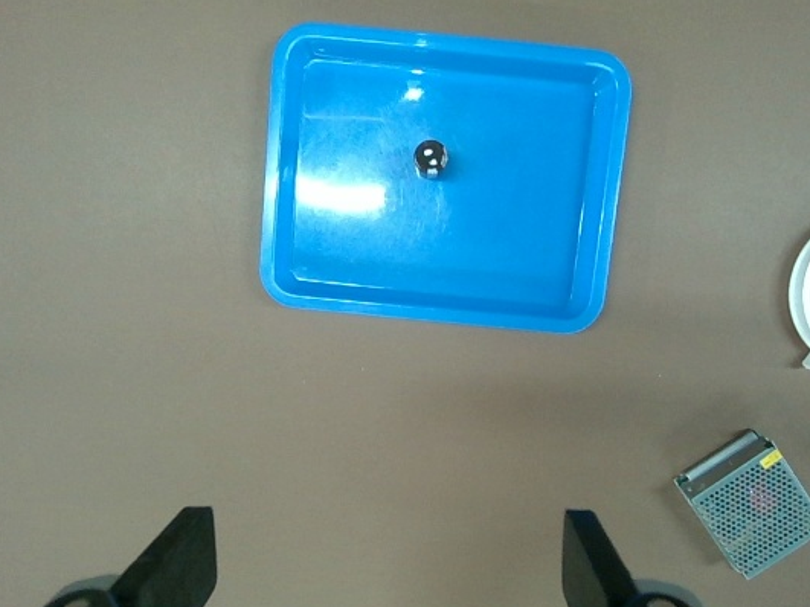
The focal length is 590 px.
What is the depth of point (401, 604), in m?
0.65
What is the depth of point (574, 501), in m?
0.63
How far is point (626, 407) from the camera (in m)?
0.62
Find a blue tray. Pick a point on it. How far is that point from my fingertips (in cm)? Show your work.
Where the fingertips would meet: at (388, 541), depth ≈ 16.4 cm
Blue tray: at (498, 241), depth ≈ 59.1 cm
Ahead = object depth − fingertip depth = 59.1 − 16.4 = 42.7 cm
Right of the fingertips ≈ 8.2 cm
Down from the fingertips ≈ -13.8 cm
Straight-line distance = √(ahead² + right² + down²) = √(42.7² + 8.2² + (-13.8)²) = 45.6 cm
